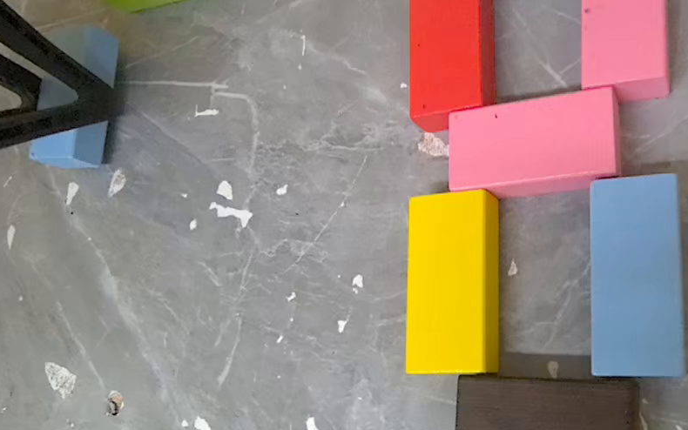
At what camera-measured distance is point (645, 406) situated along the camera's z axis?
6.61 inches

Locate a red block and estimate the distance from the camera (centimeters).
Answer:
(450, 37), 22.3 centimeters

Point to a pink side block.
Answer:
(624, 3)

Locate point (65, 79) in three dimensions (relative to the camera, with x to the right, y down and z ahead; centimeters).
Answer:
(-11.0, -5.1, 29.9)

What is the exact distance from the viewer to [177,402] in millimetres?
274

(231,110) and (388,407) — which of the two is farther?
(231,110)

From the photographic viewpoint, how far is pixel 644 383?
17.0 centimetres

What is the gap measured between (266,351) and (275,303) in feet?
0.060

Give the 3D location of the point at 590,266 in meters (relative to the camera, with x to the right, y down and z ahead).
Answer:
(0.078, 0.015, 0.175)

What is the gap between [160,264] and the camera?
0.973 feet

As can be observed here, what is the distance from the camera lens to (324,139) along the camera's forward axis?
0.263 m

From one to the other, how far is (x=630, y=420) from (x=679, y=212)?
0.062 m

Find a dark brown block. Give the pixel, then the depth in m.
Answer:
[546,429], 0.172 m

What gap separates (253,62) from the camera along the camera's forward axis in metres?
0.295

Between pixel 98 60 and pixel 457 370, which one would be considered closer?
pixel 457 370

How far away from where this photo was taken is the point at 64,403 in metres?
0.309

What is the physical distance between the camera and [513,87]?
8.68 inches

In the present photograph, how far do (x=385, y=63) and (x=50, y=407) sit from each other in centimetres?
21.3

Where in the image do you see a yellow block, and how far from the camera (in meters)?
(452,283), 0.200 meters

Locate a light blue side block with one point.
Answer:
(637, 277)

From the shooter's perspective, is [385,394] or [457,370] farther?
[385,394]

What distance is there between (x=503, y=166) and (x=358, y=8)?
4.19 inches
